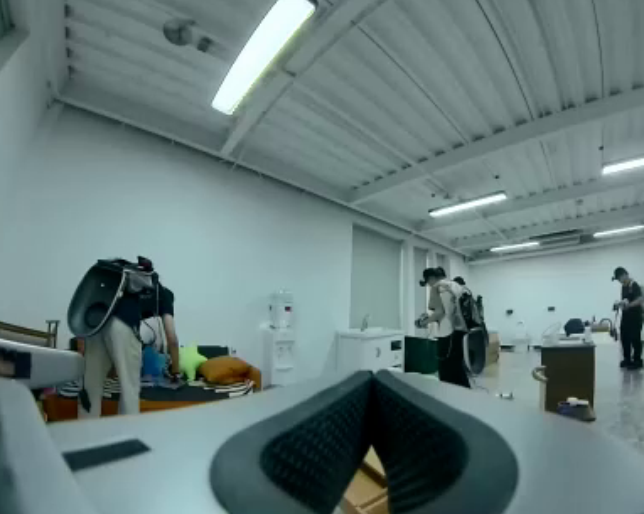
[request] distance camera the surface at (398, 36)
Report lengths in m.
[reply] roughly 1.334 m
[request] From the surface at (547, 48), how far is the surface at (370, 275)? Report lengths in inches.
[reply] roughly 149.2 in
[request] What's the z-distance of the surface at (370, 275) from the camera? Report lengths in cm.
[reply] roughly 425.8 cm
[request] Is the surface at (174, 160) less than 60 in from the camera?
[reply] no
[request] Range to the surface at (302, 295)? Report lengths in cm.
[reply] roughly 333.8 cm
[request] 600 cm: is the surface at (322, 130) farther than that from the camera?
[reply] no
